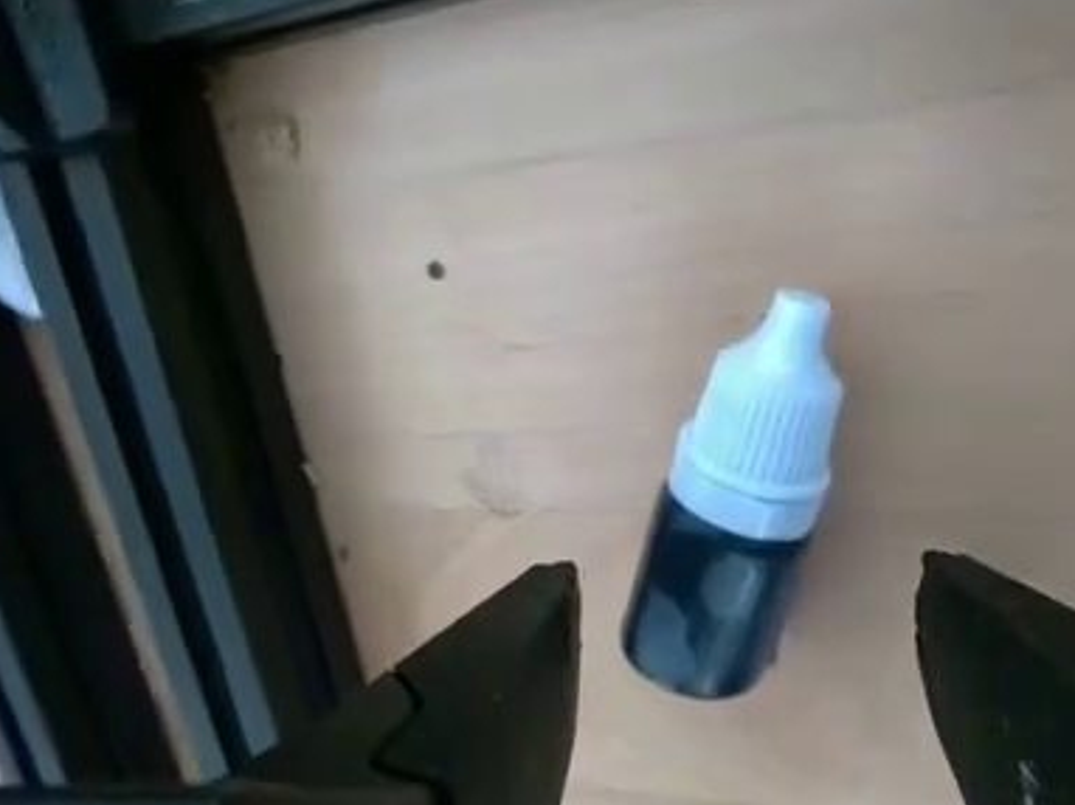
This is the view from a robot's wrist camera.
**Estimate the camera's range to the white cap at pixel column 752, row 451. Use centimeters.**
9.9

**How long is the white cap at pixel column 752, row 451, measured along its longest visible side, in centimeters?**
2.7

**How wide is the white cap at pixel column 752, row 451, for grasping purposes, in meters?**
0.015

